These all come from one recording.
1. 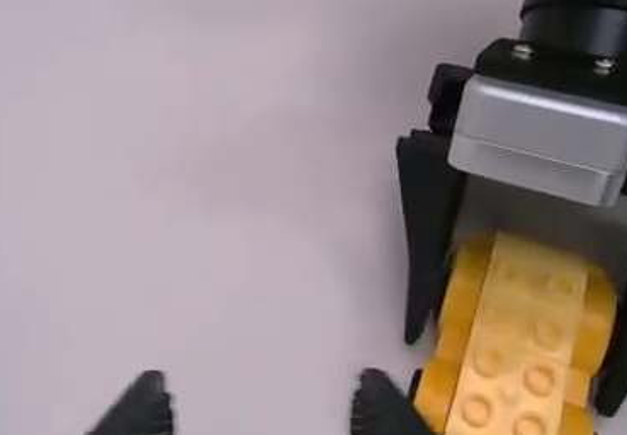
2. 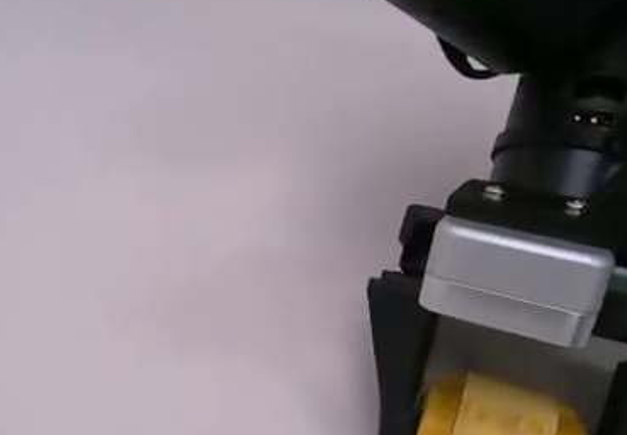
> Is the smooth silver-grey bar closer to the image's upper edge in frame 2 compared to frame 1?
No
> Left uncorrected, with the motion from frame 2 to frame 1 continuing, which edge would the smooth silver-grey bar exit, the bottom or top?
Top
